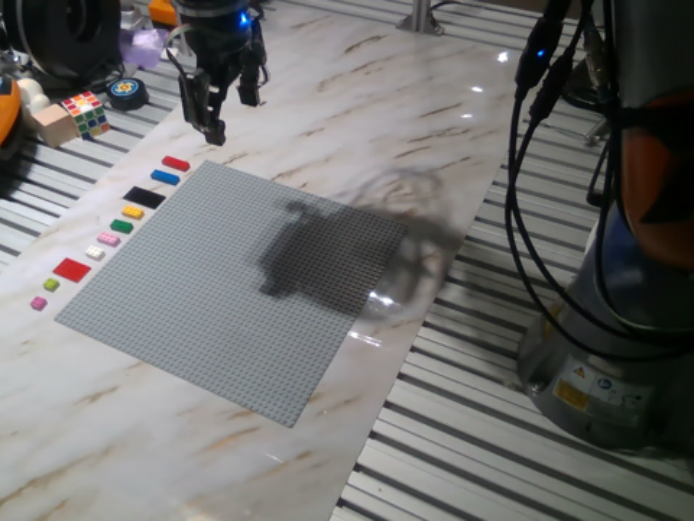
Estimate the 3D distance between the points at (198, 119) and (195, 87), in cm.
4.0
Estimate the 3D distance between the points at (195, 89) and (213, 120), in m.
0.053
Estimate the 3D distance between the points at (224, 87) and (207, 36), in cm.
6.6
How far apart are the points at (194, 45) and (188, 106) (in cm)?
6.6
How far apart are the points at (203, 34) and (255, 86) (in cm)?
13.6
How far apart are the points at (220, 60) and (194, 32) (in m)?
0.045
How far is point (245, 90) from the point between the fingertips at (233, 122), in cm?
4.7
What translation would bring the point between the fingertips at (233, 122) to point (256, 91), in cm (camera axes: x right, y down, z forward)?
2.8, -4.0, 0.7
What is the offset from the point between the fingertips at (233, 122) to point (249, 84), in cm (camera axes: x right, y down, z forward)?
1.9, -4.8, 0.3
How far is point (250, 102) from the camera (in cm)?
85.1
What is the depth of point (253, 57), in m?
0.825
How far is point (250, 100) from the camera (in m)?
0.849
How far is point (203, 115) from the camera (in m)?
0.739
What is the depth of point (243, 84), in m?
0.835
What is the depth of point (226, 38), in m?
0.706
